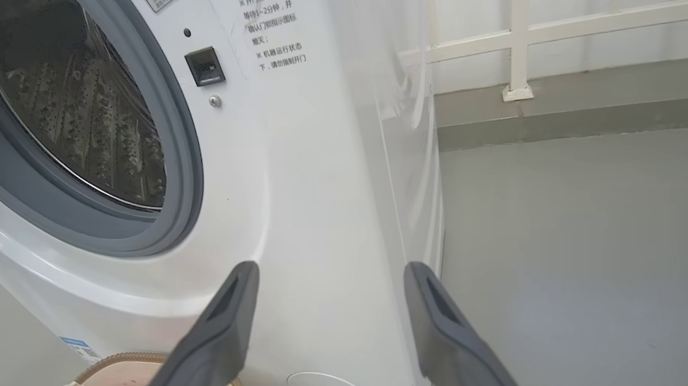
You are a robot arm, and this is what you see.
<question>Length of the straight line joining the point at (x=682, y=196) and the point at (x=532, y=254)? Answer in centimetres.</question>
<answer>approximately 28.2 cm</answer>
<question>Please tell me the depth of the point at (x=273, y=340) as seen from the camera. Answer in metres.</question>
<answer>approximately 0.358 m</answer>
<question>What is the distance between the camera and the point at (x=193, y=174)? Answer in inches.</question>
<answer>approximately 11.1 in</answer>
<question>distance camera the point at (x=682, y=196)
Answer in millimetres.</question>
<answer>approximately 643 mm</answer>
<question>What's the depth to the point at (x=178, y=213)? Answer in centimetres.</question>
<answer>approximately 30.8 cm</answer>
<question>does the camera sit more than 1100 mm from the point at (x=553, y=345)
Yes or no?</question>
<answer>no</answer>
